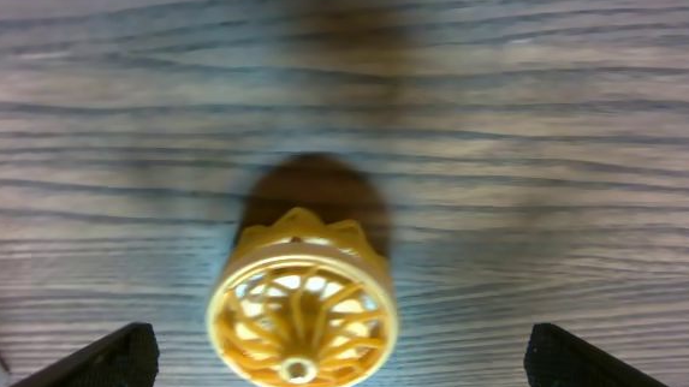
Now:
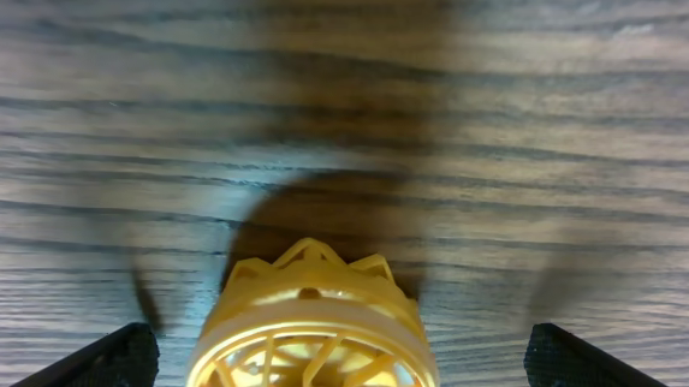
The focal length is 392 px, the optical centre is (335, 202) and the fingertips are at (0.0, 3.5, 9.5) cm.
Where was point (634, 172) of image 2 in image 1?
[540, 146]
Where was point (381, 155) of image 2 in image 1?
[347, 140]
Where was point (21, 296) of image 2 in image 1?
[81, 262]
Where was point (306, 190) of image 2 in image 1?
[294, 169]
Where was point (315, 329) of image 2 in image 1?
[298, 261]
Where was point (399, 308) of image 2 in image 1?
[368, 256]
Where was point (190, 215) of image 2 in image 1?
[208, 192]
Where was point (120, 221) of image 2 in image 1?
[155, 198]
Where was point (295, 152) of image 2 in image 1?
[283, 140]
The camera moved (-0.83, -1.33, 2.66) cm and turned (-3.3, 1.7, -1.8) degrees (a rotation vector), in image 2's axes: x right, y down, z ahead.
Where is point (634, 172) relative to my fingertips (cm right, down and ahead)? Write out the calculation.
Match in image 1: (540, 146)
Lens distortion: small
Without the rotation = (540, 146) rotated by (3.3, -1.7, 1.8) degrees = (529, 130)
Shift in x = 529 − 634 = -105 px
Pixels from centre = 529 − 335 = 194 px
Depth = (focal length × move right − pixels from centre × move ahead) ÷ shift = (392 × (-0.83) − 194 × 2.66) ÷ (-105) = (-325.36 − 516.04) ÷ (-105) = -841.4 ÷ (-105) = 8.0 cm
Right of the camera = (x − centre x) × depth ÷ focal length = (634 − 335) × 8.0 ÷ 392 = 6.1 cm
Down from the camera = (y − centre y) × depth ÷ focal length = (172 − 202) × 8.0 ÷ 392 = -0.6 cm
Offset = (right, down, depth) − fingertips = (6.1, -0.6, 8.0) − (0.0, 3.5, 9.5) = (6.1, -4.1, -1.5) cm
Would the fingertips close on that exact spot? no
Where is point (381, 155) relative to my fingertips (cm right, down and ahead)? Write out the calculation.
Match in image 1: (347, 140)
Lens distortion: small
Without the rotation = (347, 140) rotated by (3.3, -1.7, 1.8) degrees = (338, 117)
Shift in x = 338 − 381 = -43 px
Pixels from centre = 338 − 335 = 3 px
Depth = (focal length × move right − pixels from centre × move ahead) ÷ shift = (392 × (-0.83) − 3 × 2.66) ÷ (-43) = (-325.36 − 7.98) ÷ (-43) = -333.34 ÷ (-43) = 7.8 cm
Right of the camera = (x − centre x) × depth ÷ focal length = (381 − 335) × 7.8 ÷ 392 = 0.9 cm
Down from the camera = (y − centre y) × depth ÷ focal length = (155 − 202) × 7.8 ÷ 392 = -0.9 cm
Offset = (right, down, depth) − fingertips = (0.9, -0.9, 7.8) − (0.0, 3.5, 9.5) = (0.9, -4.4, -1.7) cm
Would the fingertips close on that exact spot? no
